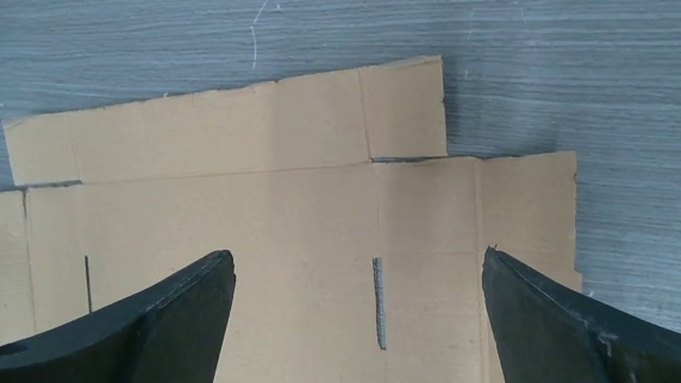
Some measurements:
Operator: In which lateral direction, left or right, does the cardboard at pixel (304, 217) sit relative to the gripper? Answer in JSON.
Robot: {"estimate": "left"}
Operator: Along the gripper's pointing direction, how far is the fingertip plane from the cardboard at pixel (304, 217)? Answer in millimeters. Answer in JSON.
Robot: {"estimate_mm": 113}
